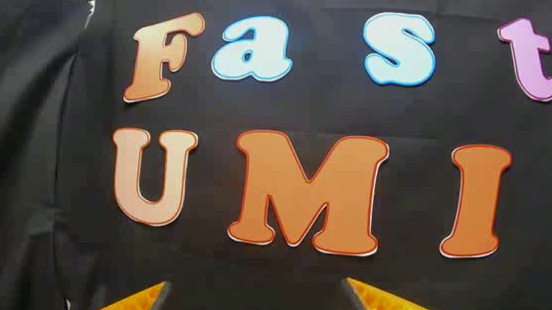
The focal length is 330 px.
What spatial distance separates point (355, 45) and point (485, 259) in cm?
67.4

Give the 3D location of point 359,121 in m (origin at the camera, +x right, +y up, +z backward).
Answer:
(0.194, 0.088, -0.735)

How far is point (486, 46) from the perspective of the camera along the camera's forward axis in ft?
2.177

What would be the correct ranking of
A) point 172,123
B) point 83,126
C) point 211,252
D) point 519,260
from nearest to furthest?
point 519,260 < point 211,252 < point 172,123 < point 83,126

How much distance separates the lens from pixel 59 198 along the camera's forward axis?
98.7cm

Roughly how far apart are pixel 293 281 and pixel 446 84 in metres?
0.642

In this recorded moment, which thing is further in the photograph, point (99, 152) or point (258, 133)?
point (99, 152)

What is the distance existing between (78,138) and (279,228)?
812mm

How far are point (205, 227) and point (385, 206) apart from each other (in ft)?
1.473

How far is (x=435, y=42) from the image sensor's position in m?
0.707

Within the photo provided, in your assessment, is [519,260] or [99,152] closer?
[519,260]

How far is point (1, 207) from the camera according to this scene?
0.787 m

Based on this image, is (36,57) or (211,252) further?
(36,57)

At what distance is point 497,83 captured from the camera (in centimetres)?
64.5

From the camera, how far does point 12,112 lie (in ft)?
2.767

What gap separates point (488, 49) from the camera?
0.661 meters

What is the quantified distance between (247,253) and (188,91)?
0.540m

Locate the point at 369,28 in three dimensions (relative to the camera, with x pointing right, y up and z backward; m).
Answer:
(0.247, 0.375, -0.766)

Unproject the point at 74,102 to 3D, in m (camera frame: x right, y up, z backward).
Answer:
(-0.763, 0.228, -1.058)

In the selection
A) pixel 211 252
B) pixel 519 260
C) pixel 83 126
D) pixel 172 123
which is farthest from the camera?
pixel 83 126

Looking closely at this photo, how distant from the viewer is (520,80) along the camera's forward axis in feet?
2.055

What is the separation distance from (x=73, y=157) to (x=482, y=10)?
4.652 ft

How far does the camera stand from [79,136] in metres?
1.021
